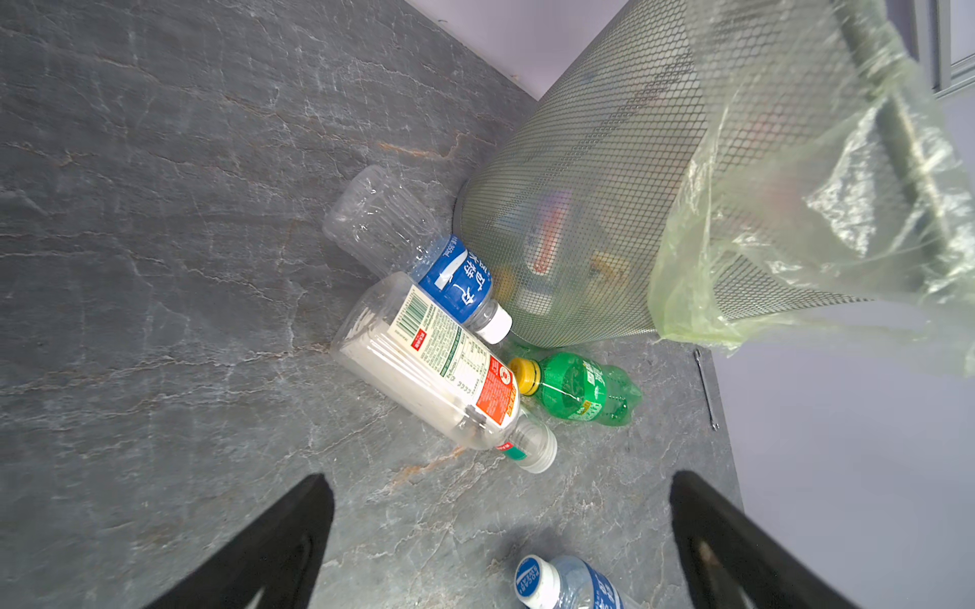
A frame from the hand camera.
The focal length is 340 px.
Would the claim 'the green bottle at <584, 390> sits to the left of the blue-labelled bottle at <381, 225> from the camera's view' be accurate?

no

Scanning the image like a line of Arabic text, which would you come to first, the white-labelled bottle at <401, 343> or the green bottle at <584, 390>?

the green bottle

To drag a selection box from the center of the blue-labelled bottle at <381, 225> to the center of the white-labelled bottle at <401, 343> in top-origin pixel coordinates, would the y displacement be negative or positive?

positive

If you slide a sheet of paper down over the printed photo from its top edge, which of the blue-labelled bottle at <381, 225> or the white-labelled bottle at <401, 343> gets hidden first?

the blue-labelled bottle

